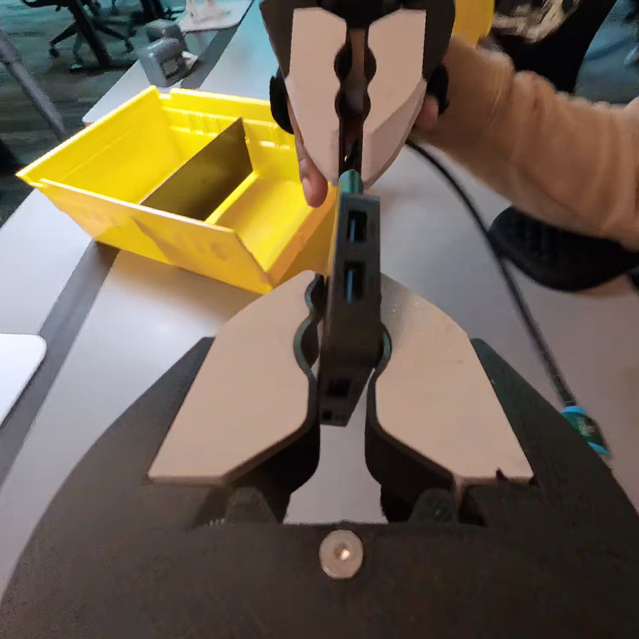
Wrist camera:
### Which sits further from the lens, the grey table located at (171,319) or the green plug located at (351,180)?
the grey table

### Which sits further from the lens, the surface at (636,48) or the black switch located at (354,272)?
the surface at (636,48)

### Which sits further from the lens, the yellow bin located at (171,191) or the surface at (49,256)?
the surface at (49,256)

### Which sits further from the lens, the surface at (254,600) or the surface at (69,158)?
the surface at (69,158)

### Which sits further from the lens, the surface at (410,68) or the surface at (459,74)?
the surface at (459,74)

### need distance the surface at (636,48) to the yellow bin located at (171,191)
Report lengths in centimetres. No need to be exact. Don't use digits.
three hundred five centimetres

### Find the depth of the surface at (543,339). Report lengths in centimetres. No need to be exact. Don't use digits.
thirty-two centimetres

